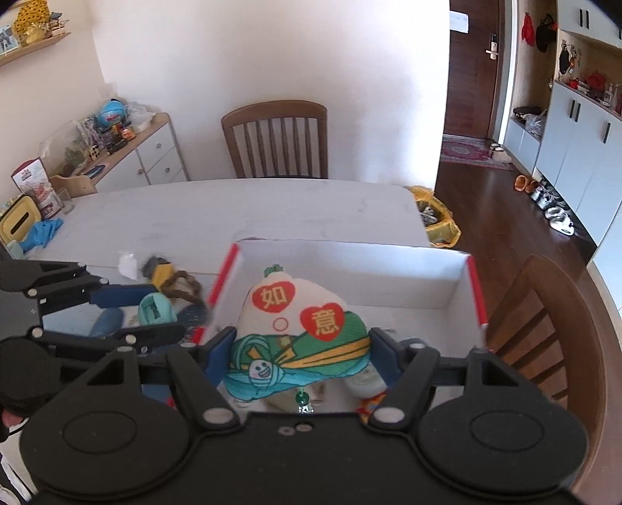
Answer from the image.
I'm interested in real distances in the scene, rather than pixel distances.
How much is the distance from the spot at pixel [231, 186] to the spot at pixel [320, 192]? No need to be exact.
approx. 21 cm
Give the depth of the spot at pixel [287, 181] relative to the camera. No need to be exact.
approx. 63 cm
camera-to-spot at pixel [415, 91] minus camera-to-spot at pixel [320, 192]? No need to be exact.
approx. 39 cm
